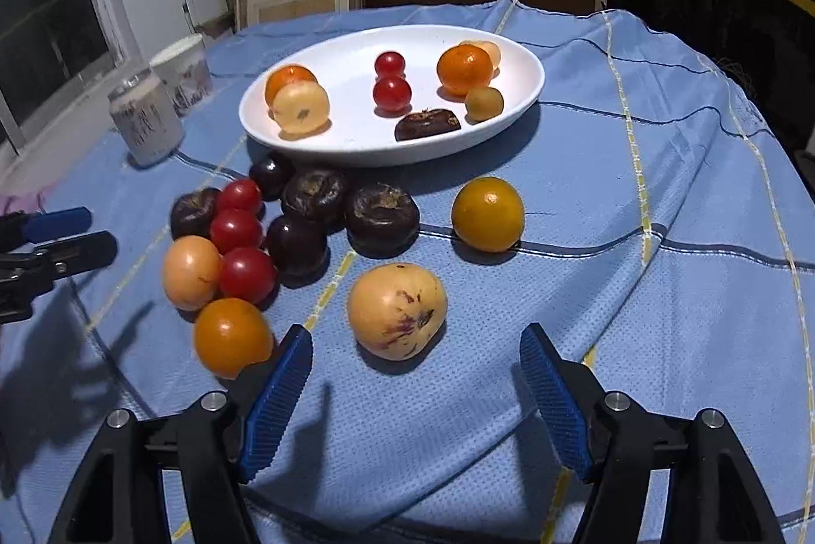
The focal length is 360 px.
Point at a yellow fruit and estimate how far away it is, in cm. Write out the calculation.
Pixel: (488, 214)
Opposite edges: (488, 176), (488, 251)
Apparent size = 251 − 176 = 75 px
Actual size ≈ 3.7 cm
Depth = focal length × actual size ÷ apparent size = 360 × 3.7 ÷ 75 = 17.8 cm
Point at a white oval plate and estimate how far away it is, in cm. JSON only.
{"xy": [351, 52], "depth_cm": 35.3}
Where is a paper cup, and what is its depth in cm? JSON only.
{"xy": [180, 63], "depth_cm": 30.7}
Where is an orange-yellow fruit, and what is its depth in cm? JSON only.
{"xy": [465, 68], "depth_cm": 25.8}
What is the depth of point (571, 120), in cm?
26.5
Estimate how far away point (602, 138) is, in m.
0.25
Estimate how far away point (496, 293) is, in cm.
17.1
